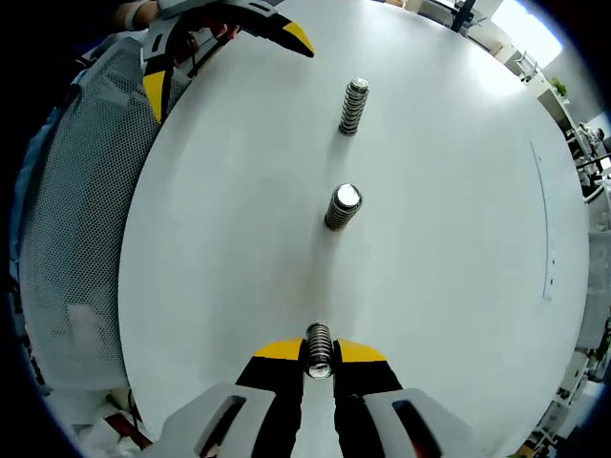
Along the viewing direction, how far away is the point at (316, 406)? About 0.136 m.
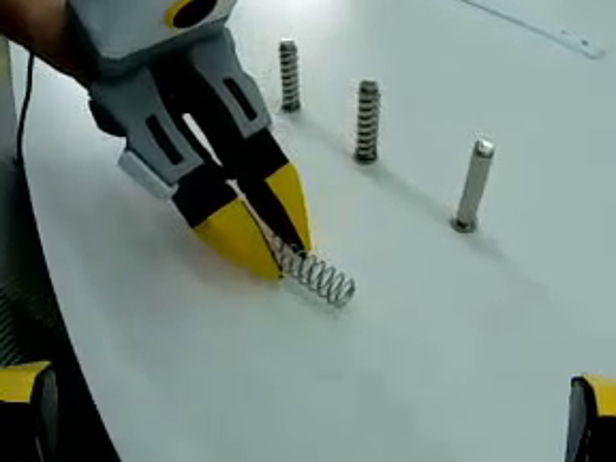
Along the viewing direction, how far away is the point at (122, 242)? About 0.260 m.
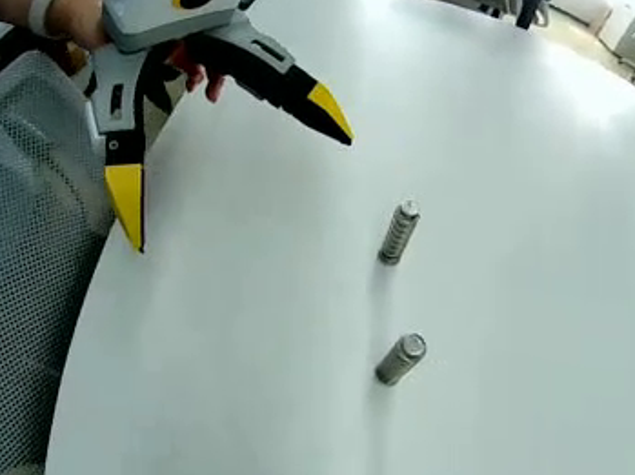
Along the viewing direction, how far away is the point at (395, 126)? About 0.369 m.
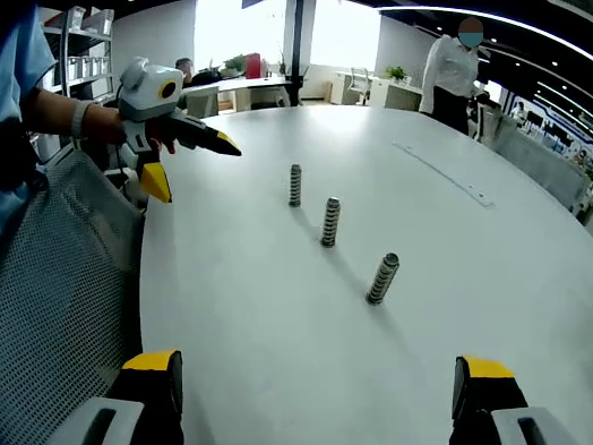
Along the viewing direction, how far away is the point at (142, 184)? About 0.220 m.
